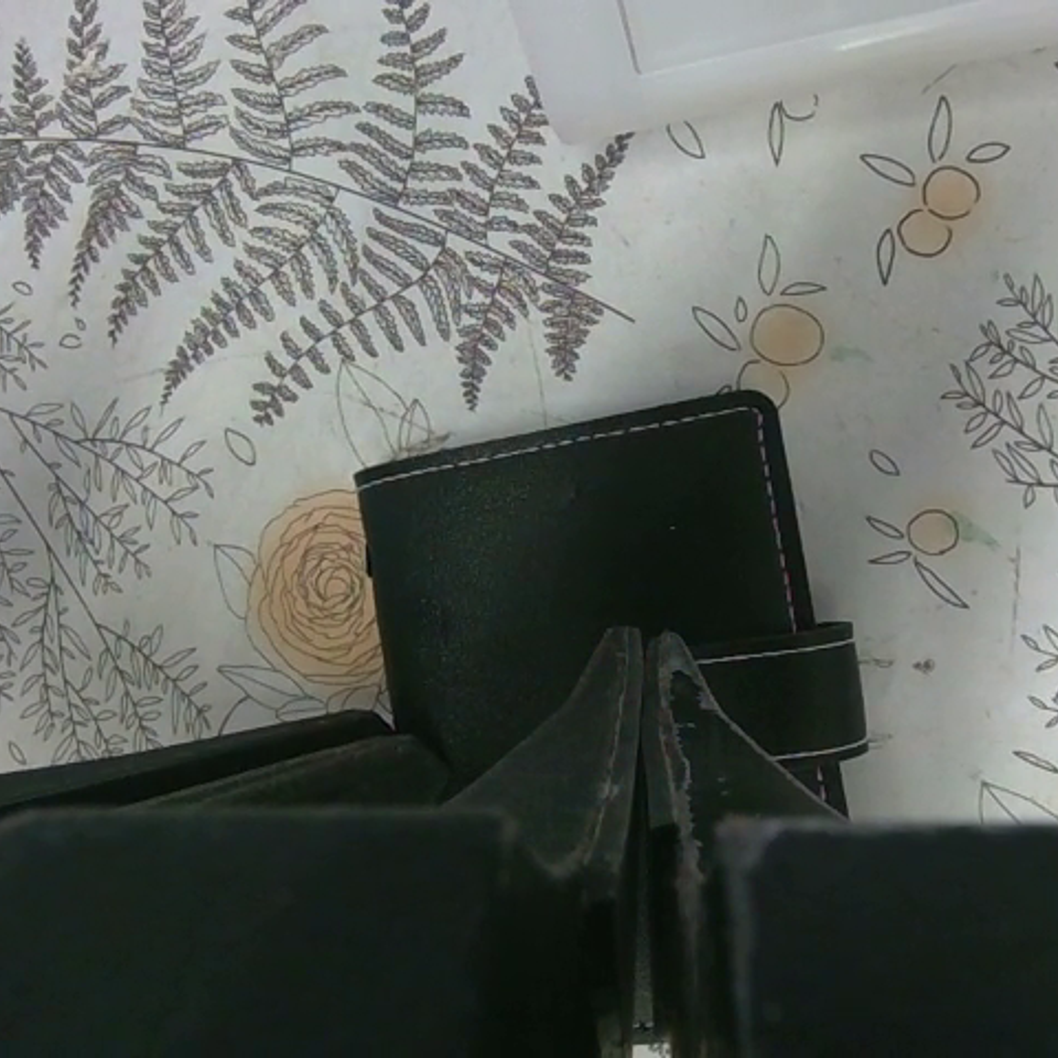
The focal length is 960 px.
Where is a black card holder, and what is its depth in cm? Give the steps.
Position in the image: (560, 534)
Edge pixels: (386, 671), (810, 592)
Size in pixels = √((810 - 386)² + (671 - 592)²) = 431 px
Real size ≈ 7.8 cm
Depth = focal length × real size / size in pixels = 960 × 7.8 / 431 = 17.4 cm
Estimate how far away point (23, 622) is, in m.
0.201
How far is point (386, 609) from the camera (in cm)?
17.4
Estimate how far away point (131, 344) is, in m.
0.196
